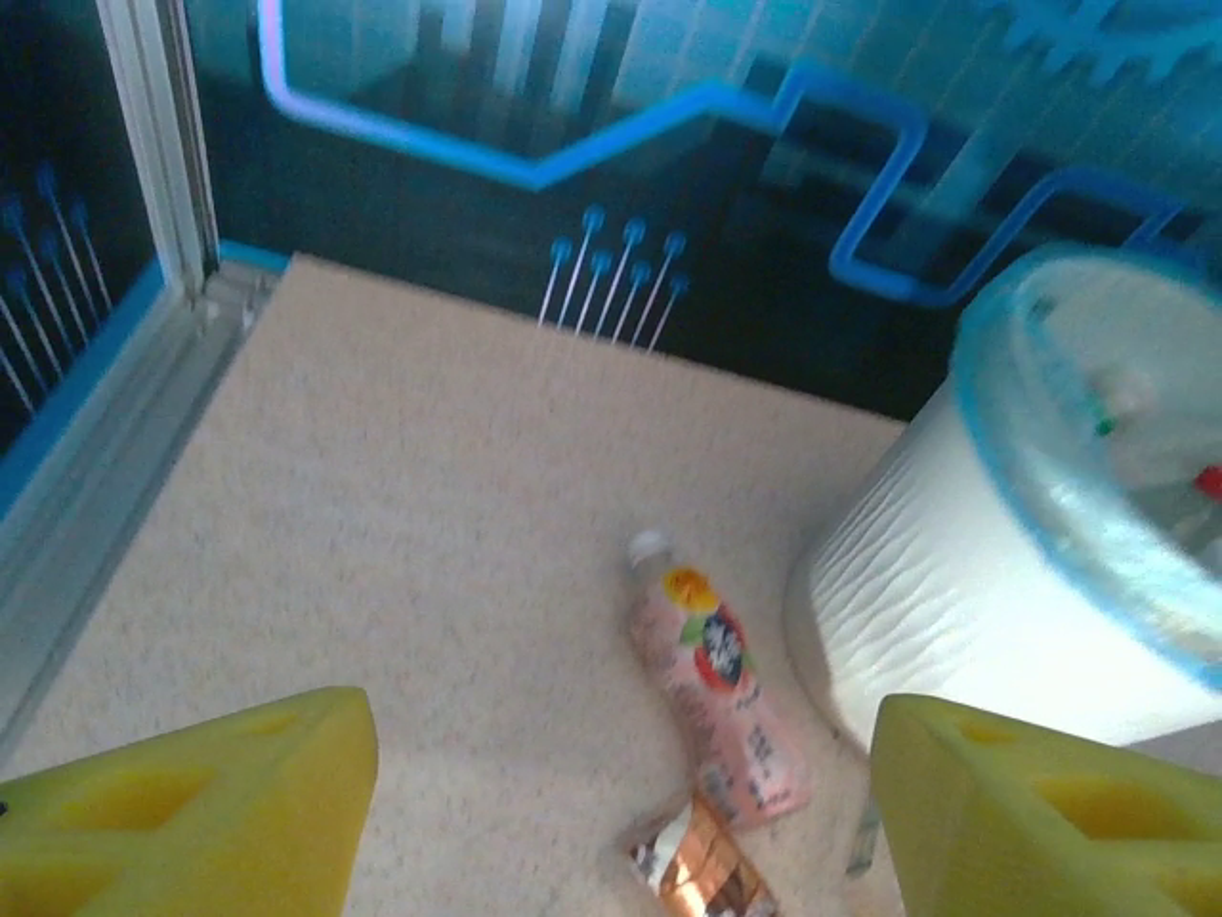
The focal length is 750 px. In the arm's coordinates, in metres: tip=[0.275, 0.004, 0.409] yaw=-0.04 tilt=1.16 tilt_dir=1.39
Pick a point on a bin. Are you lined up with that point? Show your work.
Bin: pixel (993, 574)
Spot straight below the gripper: below the picture
Gap right in the picture: about 0.257 m
Gap up in the picture: about 0.159 m
Picture right, in the arm's axes = (cos(yaw), sin(yaw)) = (cos(-0.04), sin(-0.04)) = (0.999, -0.040)
Picture up, in the arm's axes = (-sin(yaw), cos(yaw)) = (0.040, 0.999)
Move = gap right * picture right + gap up * picture up = 0.257 * (0.999, -0.040) + 0.159 * (0.040, 0.999) = (0.263, 0.149) m
Goal = tip + move = (0.275, 0.004) + (0.263, 0.149) = (0.538, 0.153) m
Distance to move = sqrt(0.263^2 + 0.149^2) = 0.302 m
Lined up (within 0.02 m)? 0.302 >= 0.02, so no
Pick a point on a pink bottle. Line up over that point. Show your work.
Pink bottle: pixel (718, 673)
Spot straight below the gripper: below the picture
Gap right in the picture: about 0.177 m
Gap up in the picture: about 0.160 m
Picture right, in the arm's axes = (cos(yaw), sin(yaw)) = (cos(-0.04), sin(-0.04)) = (0.999, -0.040)
Picture up, in the arm's axes = (-sin(yaw), cos(yaw)) = (0.040, 0.999)
Move = gap right * picture right + gap up * picture up = 0.177 * (0.999, -0.040) + 0.160 * (0.040, 0.999) = (0.183, 0.153) m
Goal = tip + move = (0.275, 0.004) + (0.183, 0.153) = (0.458, 0.157) m
Distance to move = sqrt(0.183^2 + 0.153^2) = 0.239 m
Lined up before moving (within 0.02 m)? 0.239 >= 0.02, so no
